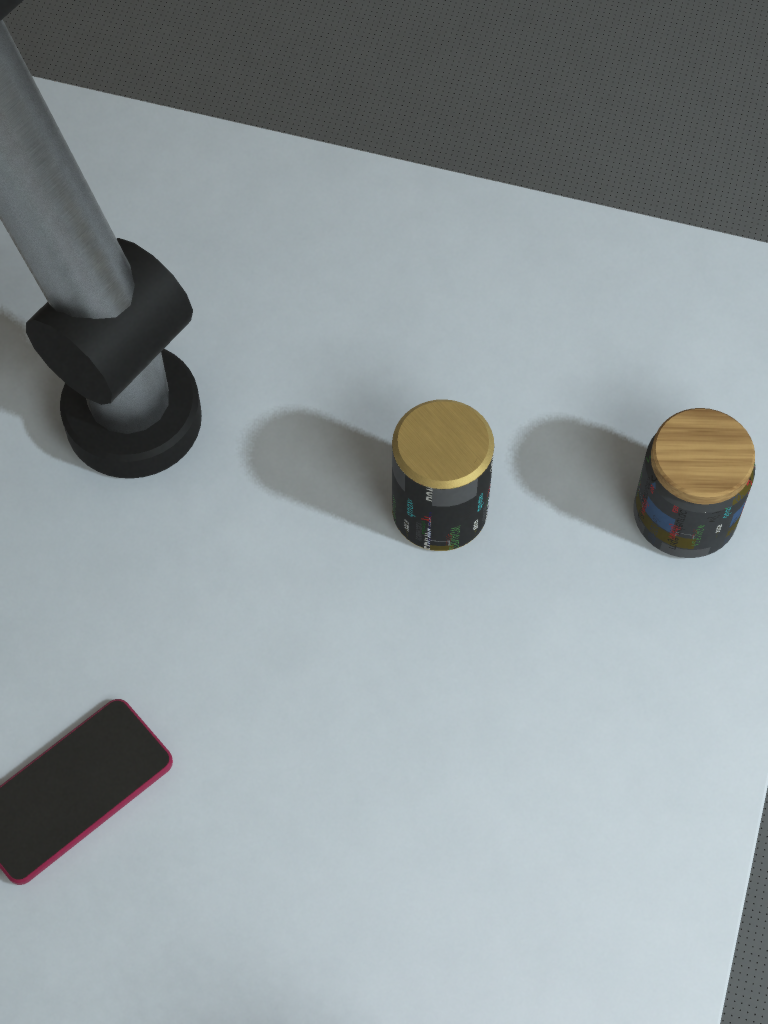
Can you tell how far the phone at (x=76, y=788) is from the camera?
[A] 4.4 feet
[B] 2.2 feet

A

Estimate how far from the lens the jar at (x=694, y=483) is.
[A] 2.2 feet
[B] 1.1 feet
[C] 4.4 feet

C

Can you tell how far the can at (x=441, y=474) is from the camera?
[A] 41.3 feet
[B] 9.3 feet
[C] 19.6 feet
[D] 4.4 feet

D

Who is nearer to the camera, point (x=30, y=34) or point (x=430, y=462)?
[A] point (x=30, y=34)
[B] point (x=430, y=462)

B

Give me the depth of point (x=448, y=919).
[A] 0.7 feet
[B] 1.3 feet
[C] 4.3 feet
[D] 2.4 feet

C

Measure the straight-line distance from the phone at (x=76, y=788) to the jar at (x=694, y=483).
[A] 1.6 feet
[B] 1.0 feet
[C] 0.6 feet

A

